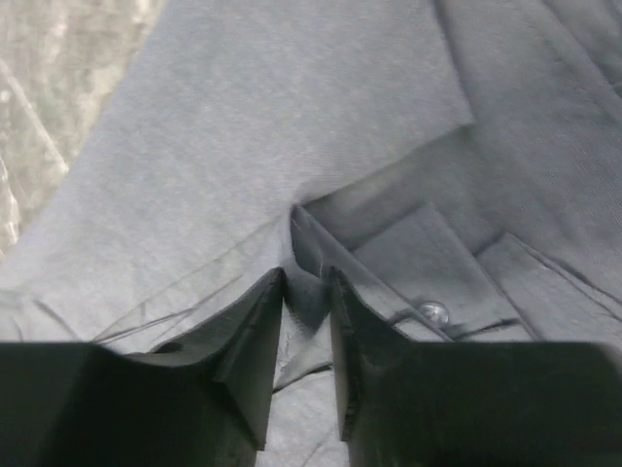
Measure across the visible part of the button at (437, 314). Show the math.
Physical size: about 1.3 cm
Edges: (426, 302), (447, 324)
Apparent size = sqrt((447 - 426)^2 + (324 - 302)^2) = 30 px
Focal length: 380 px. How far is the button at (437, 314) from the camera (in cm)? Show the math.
Depth = focal length * physical size / apparent size = 380 * 1.3 / 30 = 16.5 cm
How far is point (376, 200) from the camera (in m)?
0.14
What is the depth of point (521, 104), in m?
0.12
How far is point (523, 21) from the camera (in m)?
0.11
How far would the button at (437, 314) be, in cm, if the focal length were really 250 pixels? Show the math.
Depth = focal length * physical size / apparent size = 250 * 1.3 / 30 = 10.8 cm
